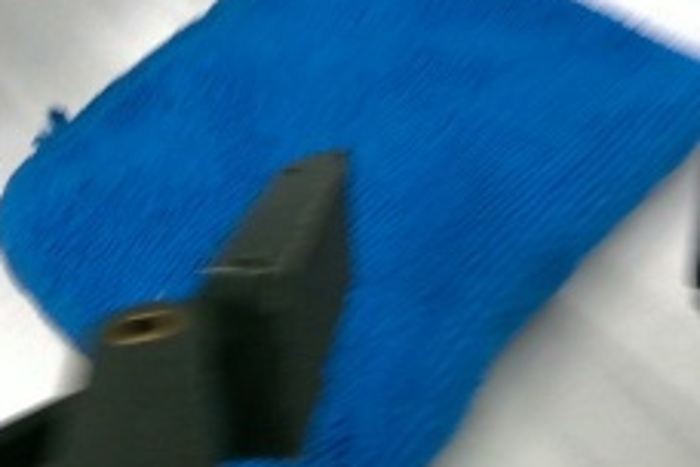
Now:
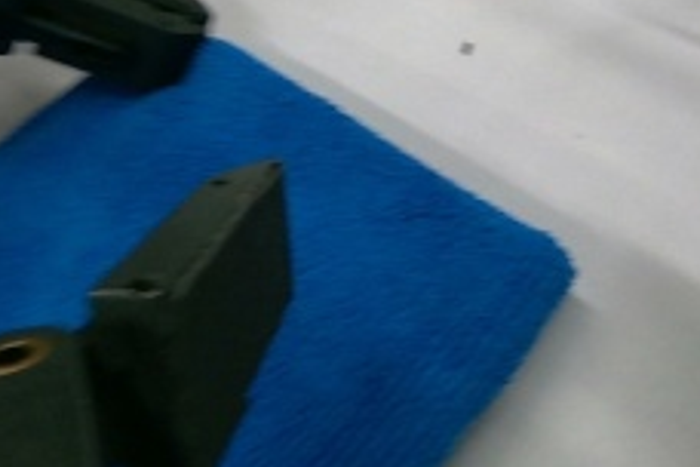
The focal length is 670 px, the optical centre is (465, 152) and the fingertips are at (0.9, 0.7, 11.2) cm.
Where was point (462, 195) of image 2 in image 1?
[629, 37]
